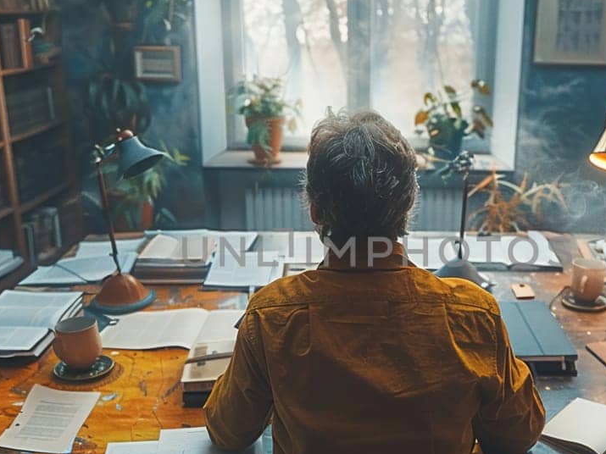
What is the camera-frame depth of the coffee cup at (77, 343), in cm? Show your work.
Edges: (79, 315), (79, 371)
Actual span across the view ≈ 12.3 cm
Apparent span = 371 − 315 = 56 px
Focal length ≈ 750 px
Depth = focal length × actual span ÷ apparent span = 750 × 12.3 ÷ 56 = 164.7 cm
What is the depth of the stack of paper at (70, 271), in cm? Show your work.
Edges: (22, 279), (133, 266)
Actual span across the view ≈ 34.4 cm
Apparent span = √((133 − 22)² + (279 − 266)²) = 112 px
Depth = focal length × actual span ÷ apparent span = 750 × 34.4 ÷ 112 = 230.4 cm
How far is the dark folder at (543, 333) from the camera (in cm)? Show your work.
Edges: (512, 300), (562, 376)
Actual span across the view ≈ 21.4 cm
Apparent span = √((562 − 512)² + (376 − 300)²) = 91 px
Depth = focal length × actual span ÷ apparent span = 750 × 21.4 ÷ 91 = 176.4 cm
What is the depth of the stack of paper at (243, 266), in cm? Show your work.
Edges: (208, 268), (283, 272)
Actual span across the view ≈ 23.4 cm
Apparent span = √((283 − 208)² + (272 − 268)²) = 75 px
Depth = focal length × actual span ÷ apparent span = 750 × 23.4 ÷ 75 = 234.0 cm
